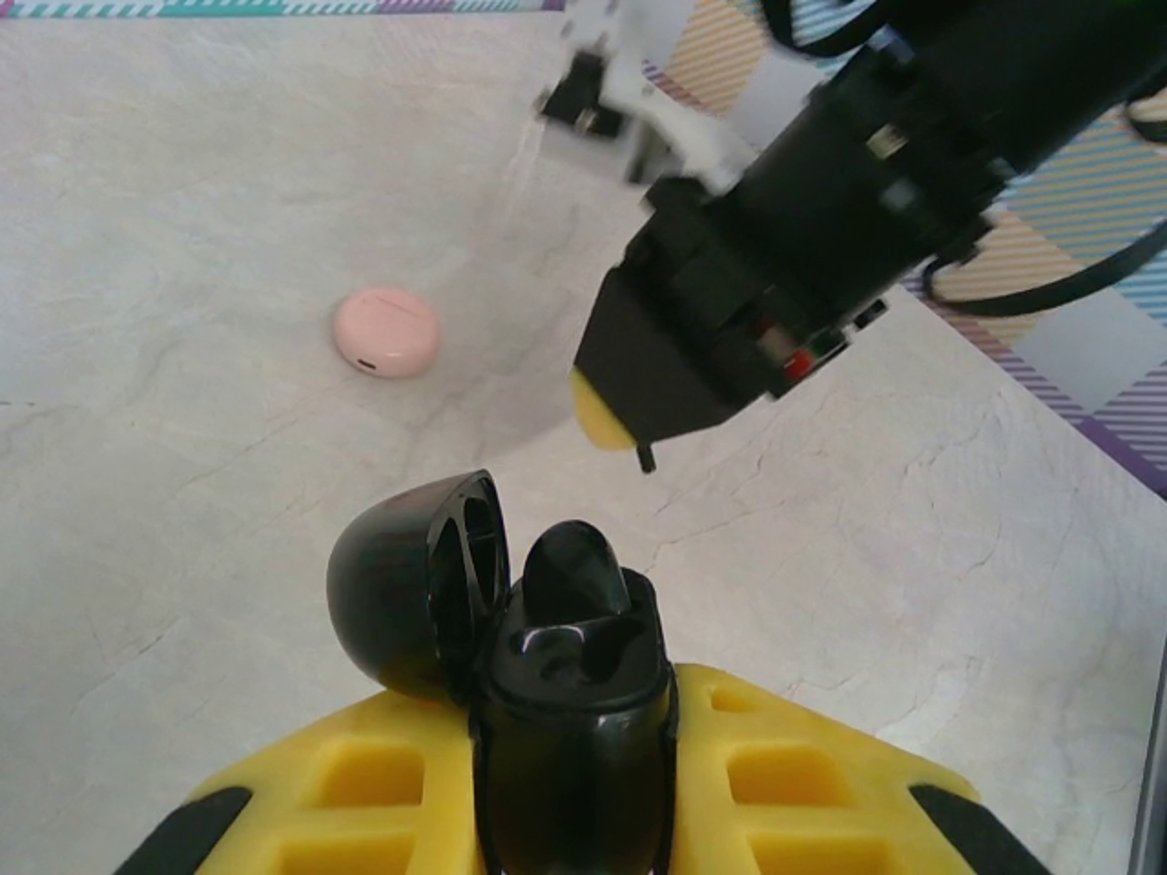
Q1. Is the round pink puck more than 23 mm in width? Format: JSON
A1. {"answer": true}

